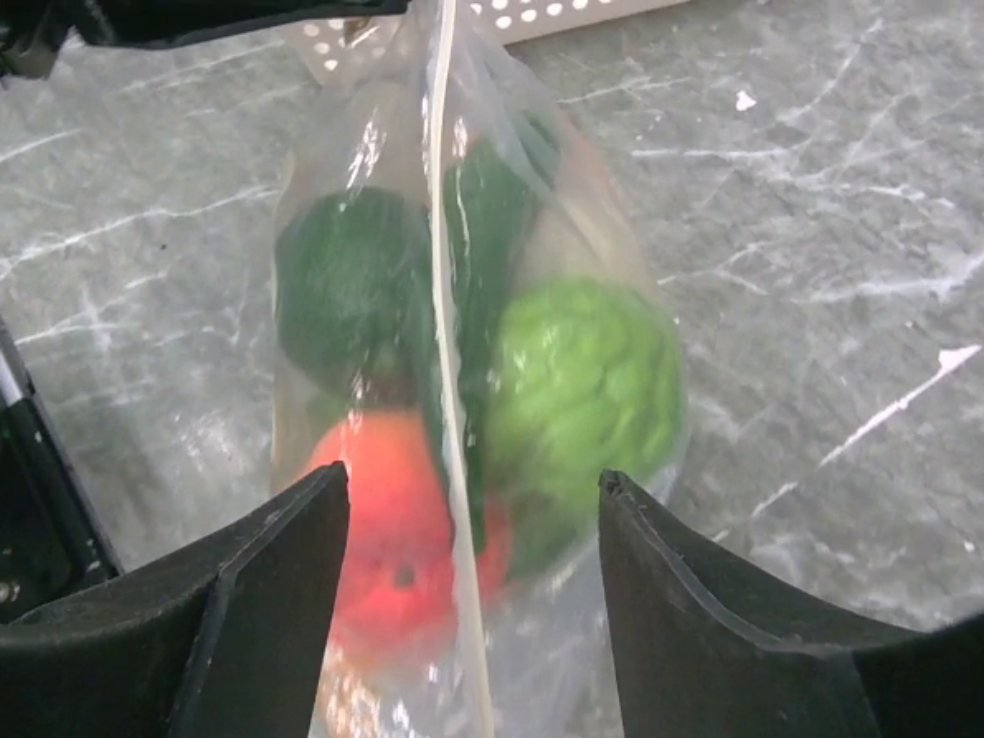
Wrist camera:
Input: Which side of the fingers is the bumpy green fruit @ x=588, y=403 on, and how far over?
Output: The left-right offset of the bumpy green fruit @ x=588, y=403 with respect to the end effector is 3.0 centimeters right.
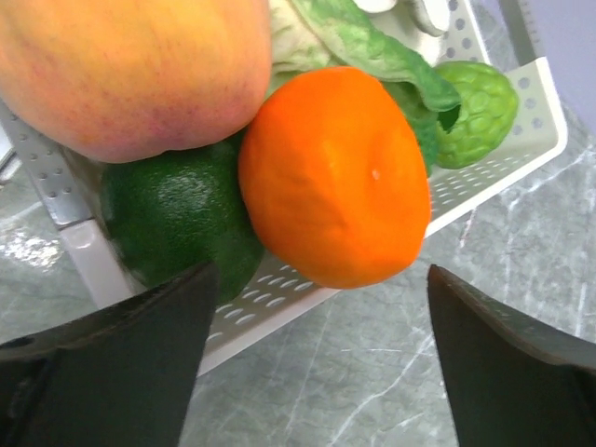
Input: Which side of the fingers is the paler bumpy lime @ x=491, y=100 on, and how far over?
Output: The left-right offset of the paler bumpy lime @ x=491, y=100 with respect to the end effector is 10.1 centimeters right.
